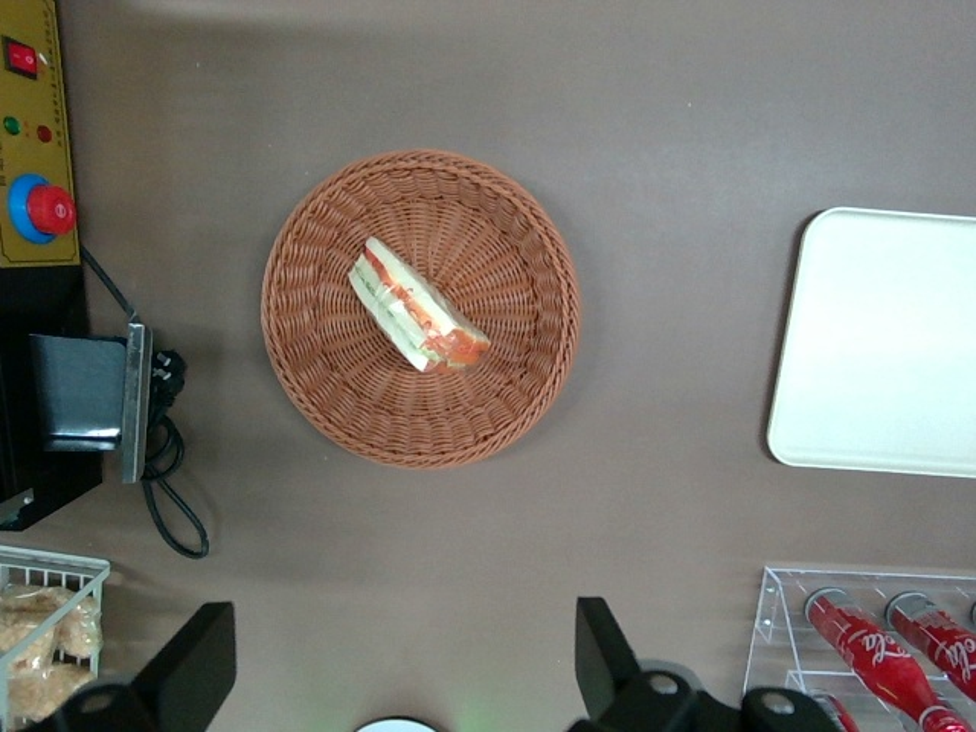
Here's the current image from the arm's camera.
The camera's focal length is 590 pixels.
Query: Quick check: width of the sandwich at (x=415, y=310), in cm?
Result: 5.7
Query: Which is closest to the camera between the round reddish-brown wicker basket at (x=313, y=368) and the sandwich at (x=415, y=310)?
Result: sandwich
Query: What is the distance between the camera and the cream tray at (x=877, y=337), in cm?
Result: 60.0
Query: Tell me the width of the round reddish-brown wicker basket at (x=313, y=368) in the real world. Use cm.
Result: 29.1
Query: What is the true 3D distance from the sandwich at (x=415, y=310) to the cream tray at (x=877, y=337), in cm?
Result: 47.0
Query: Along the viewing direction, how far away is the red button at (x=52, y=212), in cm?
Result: 50.7
